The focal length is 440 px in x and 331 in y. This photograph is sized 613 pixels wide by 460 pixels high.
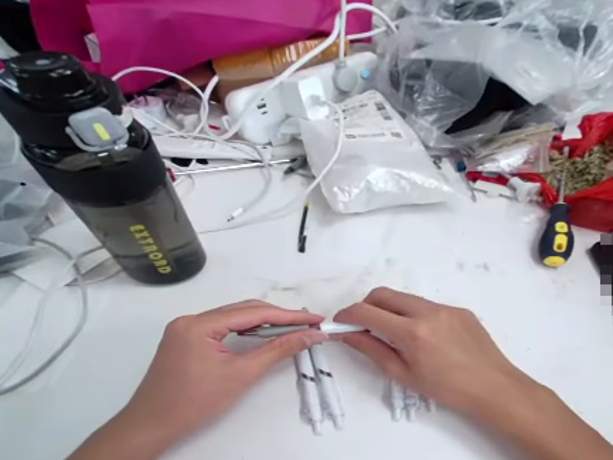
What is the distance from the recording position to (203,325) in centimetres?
29.2

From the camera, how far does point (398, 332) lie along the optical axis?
27.6 centimetres

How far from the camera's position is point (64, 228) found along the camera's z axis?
51.1 cm

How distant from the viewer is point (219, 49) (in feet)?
2.13

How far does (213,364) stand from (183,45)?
1.676 ft

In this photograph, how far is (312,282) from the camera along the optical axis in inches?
17.15

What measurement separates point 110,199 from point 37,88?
9.8 cm

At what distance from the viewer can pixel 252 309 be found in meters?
0.32

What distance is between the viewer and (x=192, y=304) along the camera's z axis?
1.377 feet

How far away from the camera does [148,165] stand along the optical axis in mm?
363

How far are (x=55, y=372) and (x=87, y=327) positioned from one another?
0.06 meters

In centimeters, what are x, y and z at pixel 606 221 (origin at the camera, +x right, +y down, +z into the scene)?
(33.9, -1.2, 47.8)

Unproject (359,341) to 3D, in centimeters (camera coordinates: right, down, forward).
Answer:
(4.0, 11.3, 32.1)

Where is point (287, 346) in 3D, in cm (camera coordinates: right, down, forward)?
(-1.4, 11.1, 30.5)

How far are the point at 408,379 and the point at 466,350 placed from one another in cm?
4.8

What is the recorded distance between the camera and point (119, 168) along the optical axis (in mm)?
356
